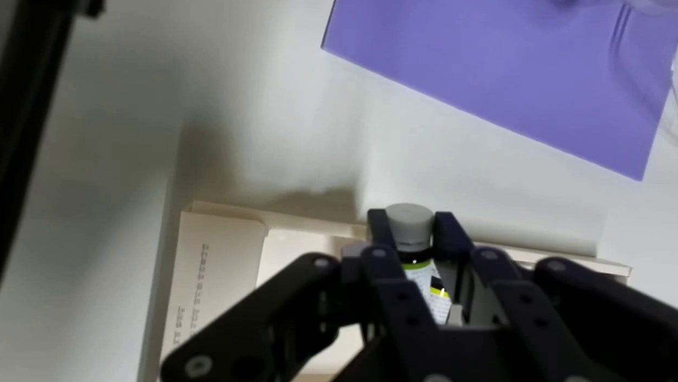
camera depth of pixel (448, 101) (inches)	9.1
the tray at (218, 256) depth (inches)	7.7
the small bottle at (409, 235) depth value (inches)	6.2
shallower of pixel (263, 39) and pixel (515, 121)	pixel (263, 39)
